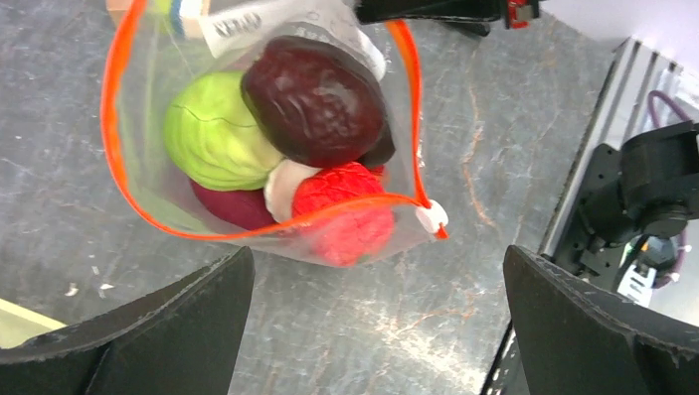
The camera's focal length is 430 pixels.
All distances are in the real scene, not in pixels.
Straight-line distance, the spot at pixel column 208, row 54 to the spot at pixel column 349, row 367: two hundred seventy-five millimetres.
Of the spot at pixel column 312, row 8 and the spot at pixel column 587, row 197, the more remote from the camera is the spot at pixel column 587, row 197.
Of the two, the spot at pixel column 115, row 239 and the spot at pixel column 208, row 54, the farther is the spot at pixel column 115, row 239.
